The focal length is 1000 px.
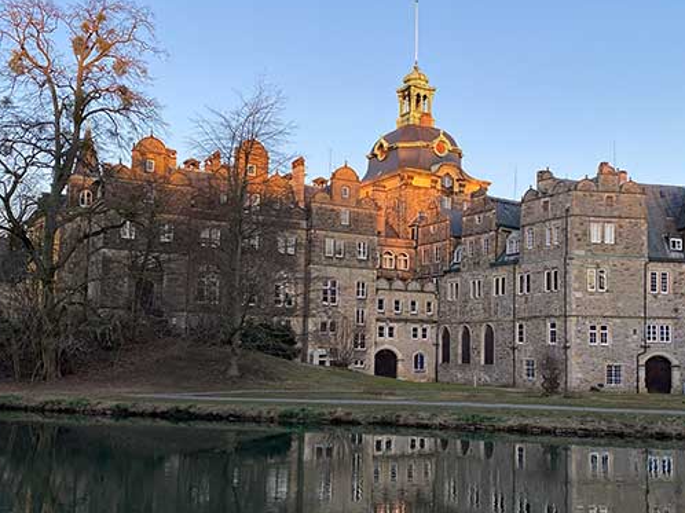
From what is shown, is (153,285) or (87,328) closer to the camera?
(87,328)

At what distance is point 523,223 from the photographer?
2183 inches

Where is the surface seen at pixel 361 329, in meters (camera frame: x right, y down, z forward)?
(1.13, 4.39, 60.38)

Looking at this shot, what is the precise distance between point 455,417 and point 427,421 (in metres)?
0.93

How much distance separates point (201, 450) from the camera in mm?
24453

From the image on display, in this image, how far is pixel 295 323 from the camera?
57.7 meters

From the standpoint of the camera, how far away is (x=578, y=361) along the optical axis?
5099 cm

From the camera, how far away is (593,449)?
25.9 meters

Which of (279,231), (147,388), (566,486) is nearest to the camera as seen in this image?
(566,486)

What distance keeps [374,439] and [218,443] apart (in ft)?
15.2

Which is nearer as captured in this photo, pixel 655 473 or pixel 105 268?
pixel 655 473

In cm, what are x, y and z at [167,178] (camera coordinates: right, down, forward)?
(-917, -410, 5372)

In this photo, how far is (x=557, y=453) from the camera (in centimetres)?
2487

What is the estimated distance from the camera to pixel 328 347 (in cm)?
5828

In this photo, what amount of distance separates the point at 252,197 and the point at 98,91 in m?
10.6

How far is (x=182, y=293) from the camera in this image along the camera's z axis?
55.4 m

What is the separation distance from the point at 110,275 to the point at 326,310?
15.9m

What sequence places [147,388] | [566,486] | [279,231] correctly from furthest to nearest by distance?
[279,231] > [147,388] > [566,486]

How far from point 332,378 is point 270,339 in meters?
4.47

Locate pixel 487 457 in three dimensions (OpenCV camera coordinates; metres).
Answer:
(3.53, 4.89, 24.10)

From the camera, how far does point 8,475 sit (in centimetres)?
2009

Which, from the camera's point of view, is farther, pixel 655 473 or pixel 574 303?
pixel 574 303

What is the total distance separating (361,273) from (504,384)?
36.7 ft
